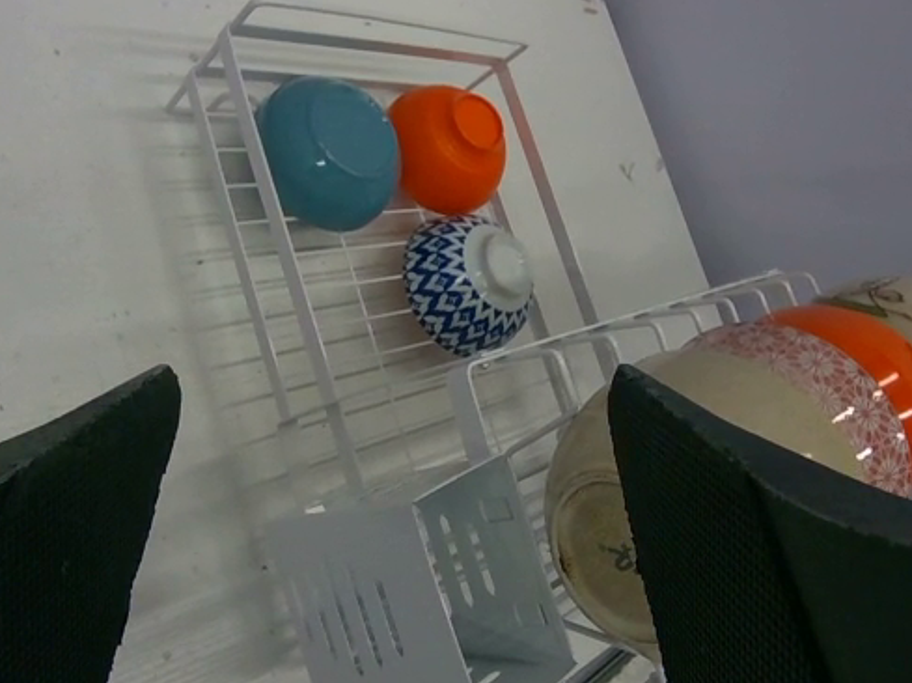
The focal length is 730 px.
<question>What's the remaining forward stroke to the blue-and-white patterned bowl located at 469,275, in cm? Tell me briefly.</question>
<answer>Estimated 27.8 centimeters.</answer>
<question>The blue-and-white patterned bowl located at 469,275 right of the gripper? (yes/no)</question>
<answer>Yes.</answer>
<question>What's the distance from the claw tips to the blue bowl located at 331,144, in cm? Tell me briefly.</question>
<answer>About 36.2 centimeters.</answer>
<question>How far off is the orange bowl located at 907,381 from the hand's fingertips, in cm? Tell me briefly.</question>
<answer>About 30.4 centimeters.</answer>
